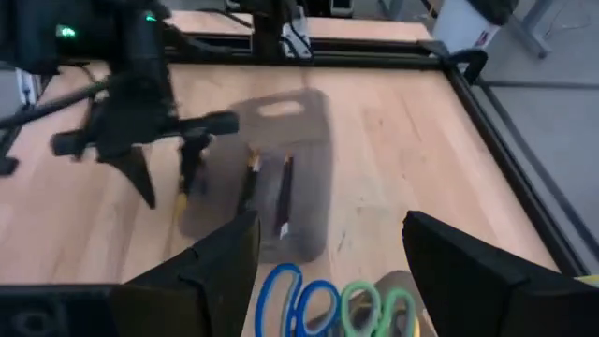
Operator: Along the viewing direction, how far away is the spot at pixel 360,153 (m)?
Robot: 0.481 metres.
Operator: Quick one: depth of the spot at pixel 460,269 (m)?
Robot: 0.074 metres.
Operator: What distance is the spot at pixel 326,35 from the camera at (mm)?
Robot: 668 millimetres.
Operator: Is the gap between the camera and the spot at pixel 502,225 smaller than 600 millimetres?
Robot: Yes.
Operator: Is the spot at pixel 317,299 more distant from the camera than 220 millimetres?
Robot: Yes.
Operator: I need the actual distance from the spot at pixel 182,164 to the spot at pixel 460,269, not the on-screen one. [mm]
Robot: 317 millimetres.
